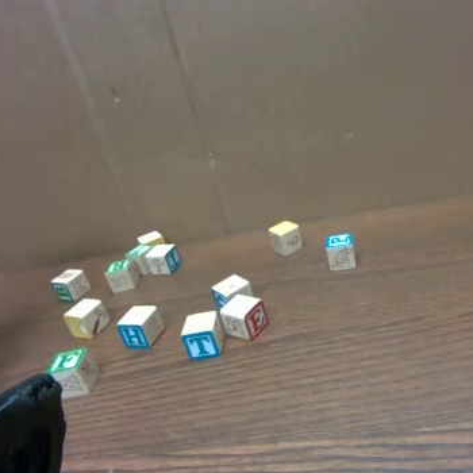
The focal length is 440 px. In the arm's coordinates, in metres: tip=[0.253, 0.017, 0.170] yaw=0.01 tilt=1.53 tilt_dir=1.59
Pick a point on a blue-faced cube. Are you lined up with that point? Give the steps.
Blue-faced cube: at (202, 330)
Spot straight below the gripper: below the picture
Gap right in the picture ≈ -0.118 m
Gap up in the picture ≈ 0.246 m
Picture right, in the arm's axes = (cos(yaw), sin(yaw)) = (cos(0.01), sin(0.01)) = (1.000, 0.010)
Picture up, in the arm's axes = (-sin(yaw), cos(yaw)) = (-0.010, 1.000)
Move = gap right * picture right + gap up * picture up = -0.118 * (1.000, 0.010) + 0.246 * (-0.010, 1.000) = (-0.120, 0.245) m
New position = tip + move = (0.253, 0.017) + (-0.120, 0.245) = (0.133, 0.262) m
Distance to move = sqrt((-0.120)^2 + 0.245^2) = 0.273 m
Lined up (within 0.02 m)? 0.273 >= 0.02, so no
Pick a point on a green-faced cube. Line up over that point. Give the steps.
Green-faced cube: at (72, 369)
Spot straight below the gripper: below the picture
Gap right in the picture ≈ -0.232 m
Gap up in the picture ≈ 0.221 m
Picture right, in the arm's axes = (cos(yaw), sin(yaw)) = (cos(0.01), sin(0.01)) = (1.000, 0.010)
Picture up, in the arm's axes = (-sin(yaw), cos(yaw)) = (-0.010, 1.000)
Move = gap right * picture right + gap up * picture up = -0.232 * (1.000, 0.010) + 0.221 * (-0.010, 1.000) = (-0.234, 0.219) m
New position = tip + move = (0.253, 0.017) + (-0.234, 0.219) = (0.019, 0.236) m
Distance to move = sqrt((-0.234)^2 + 0.219^2) = 0.320 m
Lined up to begin with (within 0.02 m)? 0.320 >= 0.02, so no
